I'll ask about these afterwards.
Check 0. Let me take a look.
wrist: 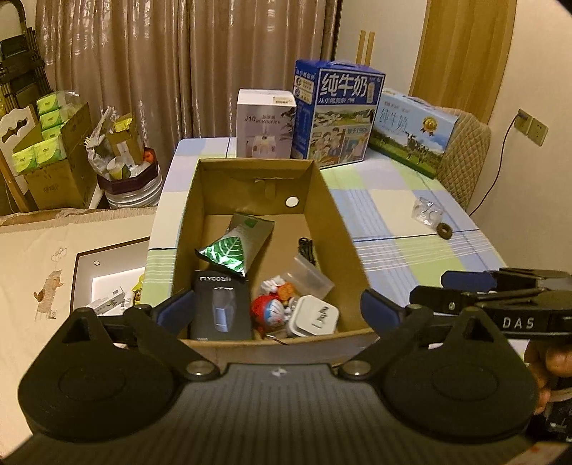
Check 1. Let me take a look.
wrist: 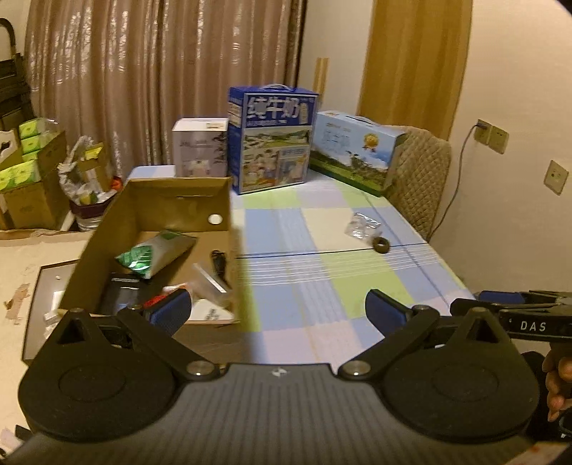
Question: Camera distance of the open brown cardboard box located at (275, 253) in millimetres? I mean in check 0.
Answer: From the look of it, the open brown cardboard box located at (275, 253) is 478 mm from the camera.

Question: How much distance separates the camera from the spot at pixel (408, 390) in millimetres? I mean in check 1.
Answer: The estimated depth of the spot at pixel (408, 390) from the camera is 47 mm.

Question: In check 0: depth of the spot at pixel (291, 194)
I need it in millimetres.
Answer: Along the camera's viewing axis, the spot at pixel (291, 194) is 523 mm out.

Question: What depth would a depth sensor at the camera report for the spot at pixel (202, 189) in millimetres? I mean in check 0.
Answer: The spot at pixel (202, 189) appears at a camera distance of 488 mm.

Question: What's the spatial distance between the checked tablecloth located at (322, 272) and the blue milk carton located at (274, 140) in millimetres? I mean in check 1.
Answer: The distance separating the checked tablecloth located at (322, 272) and the blue milk carton located at (274, 140) is roughly 371 mm.

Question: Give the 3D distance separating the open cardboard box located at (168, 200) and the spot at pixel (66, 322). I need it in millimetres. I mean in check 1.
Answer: The distance of the open cardboard box located at (168, 200) from the spot at pixel (66, 322) is about 478 mm.

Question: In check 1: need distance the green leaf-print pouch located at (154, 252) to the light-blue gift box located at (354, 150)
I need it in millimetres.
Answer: The straight-line distance between the green leaf-print pouch located at (154, 252) and the light-blue gift box located at (354, 150) is 644 mm.

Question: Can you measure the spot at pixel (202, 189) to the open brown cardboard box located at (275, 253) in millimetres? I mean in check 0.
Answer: As the crow flies, the spot at pixel (202, 189) to the open brown cardboard box located at (275, 253) is 182 mm.

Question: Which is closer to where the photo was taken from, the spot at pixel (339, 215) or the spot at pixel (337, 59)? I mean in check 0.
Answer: For the spot at pixel (339, 215) versus the spot at pixel (337, 59), closer to the camera is the spot at pixel (339, 215).

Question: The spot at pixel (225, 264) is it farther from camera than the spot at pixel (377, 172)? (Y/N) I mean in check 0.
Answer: N

